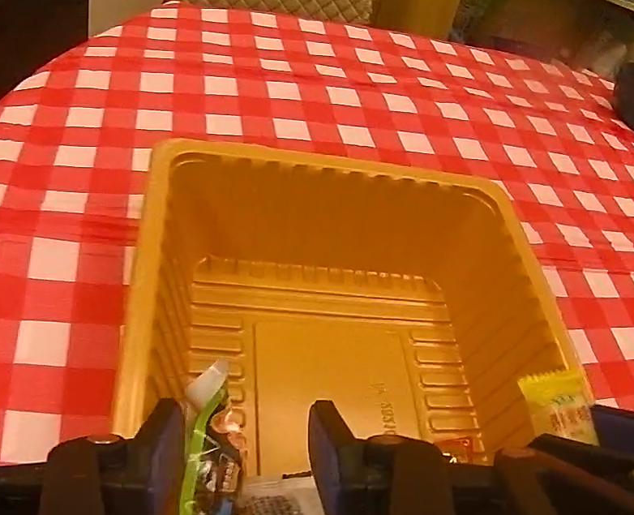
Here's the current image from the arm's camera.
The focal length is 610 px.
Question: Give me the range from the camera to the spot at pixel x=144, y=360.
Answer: About 22.5 cm

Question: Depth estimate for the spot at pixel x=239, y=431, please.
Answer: About 25.4 cm

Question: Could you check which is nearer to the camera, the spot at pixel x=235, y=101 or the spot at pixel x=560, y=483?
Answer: The spot at pixel x=560, y=483

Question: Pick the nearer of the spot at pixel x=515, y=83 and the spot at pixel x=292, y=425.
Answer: The spot at pixel x=292, y=425

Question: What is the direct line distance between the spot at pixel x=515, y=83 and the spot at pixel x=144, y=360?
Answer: About 59.6 cm

